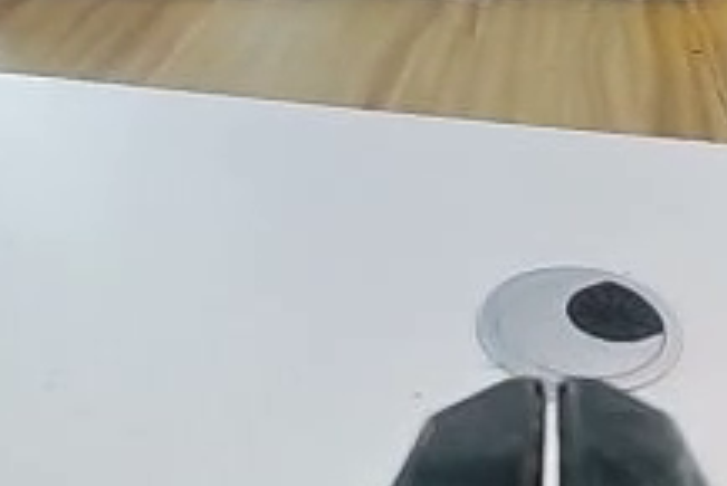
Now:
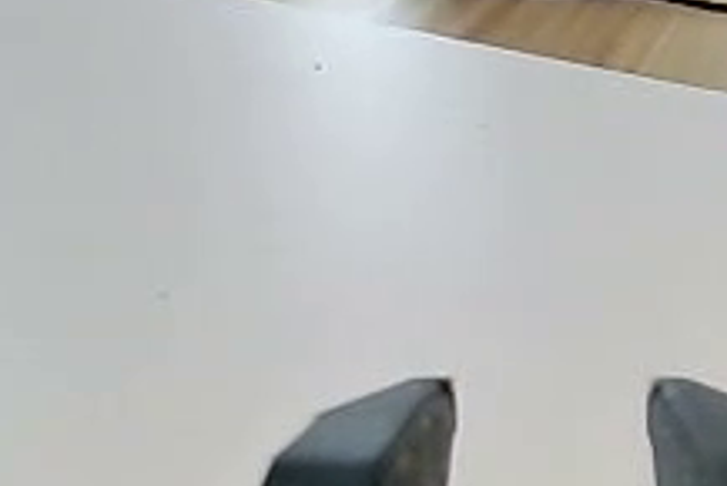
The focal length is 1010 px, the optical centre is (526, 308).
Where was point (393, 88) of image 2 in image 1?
out of view
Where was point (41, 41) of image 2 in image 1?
out of view
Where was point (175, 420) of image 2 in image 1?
out of view
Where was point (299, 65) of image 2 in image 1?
out of view
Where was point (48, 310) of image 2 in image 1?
out of view
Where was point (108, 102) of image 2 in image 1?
out of view
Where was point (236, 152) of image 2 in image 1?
out of view
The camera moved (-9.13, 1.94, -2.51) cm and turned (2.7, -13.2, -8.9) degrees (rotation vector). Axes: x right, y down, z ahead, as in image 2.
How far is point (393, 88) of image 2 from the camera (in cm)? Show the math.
Same point in image 1: out of view, so can't triangulate
Depth by eye ~ 39.3 cm
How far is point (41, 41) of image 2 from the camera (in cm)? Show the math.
Same point in image 1: out of view, so can't triangulate
Depth by eye ~ 40.3 cm
